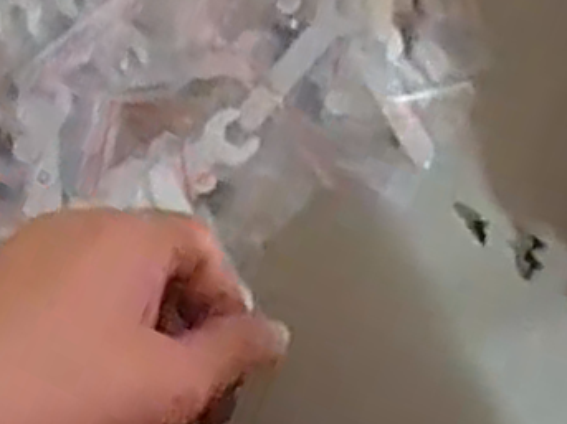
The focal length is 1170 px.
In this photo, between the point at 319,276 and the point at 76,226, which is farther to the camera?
the point at 319,276

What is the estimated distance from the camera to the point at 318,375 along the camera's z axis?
44.1 centimetres

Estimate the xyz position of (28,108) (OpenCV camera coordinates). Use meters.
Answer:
(-0.098, -0.040, 0.450)

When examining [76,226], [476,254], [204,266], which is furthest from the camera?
[476,254]

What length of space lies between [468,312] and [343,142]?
8.0 cm

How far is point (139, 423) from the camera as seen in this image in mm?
315

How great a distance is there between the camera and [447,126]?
0.452 m

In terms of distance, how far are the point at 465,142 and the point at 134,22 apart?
136 mm

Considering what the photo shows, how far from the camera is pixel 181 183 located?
17.81 inches

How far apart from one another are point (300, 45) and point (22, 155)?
0.115 metres

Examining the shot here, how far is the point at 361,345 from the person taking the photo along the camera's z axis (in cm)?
44.3

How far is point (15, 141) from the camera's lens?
1.479 feet

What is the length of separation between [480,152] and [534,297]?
0.194ft

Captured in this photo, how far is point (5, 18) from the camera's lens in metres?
0.451

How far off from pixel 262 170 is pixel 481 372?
11.3cm

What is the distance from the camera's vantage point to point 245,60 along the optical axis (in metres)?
0.458

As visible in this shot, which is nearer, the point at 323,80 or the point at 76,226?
the point at 76,226

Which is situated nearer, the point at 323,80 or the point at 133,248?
the point at 133,248

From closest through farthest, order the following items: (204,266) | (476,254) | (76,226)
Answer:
(76,226)
(204,266)
(476,254)

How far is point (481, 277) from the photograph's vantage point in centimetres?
44.6

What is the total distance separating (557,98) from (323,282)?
0.381 ft

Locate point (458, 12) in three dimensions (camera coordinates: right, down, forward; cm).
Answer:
(6.9, -7.8, 45.9)

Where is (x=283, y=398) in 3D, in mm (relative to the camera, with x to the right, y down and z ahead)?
(0, 70, 439)
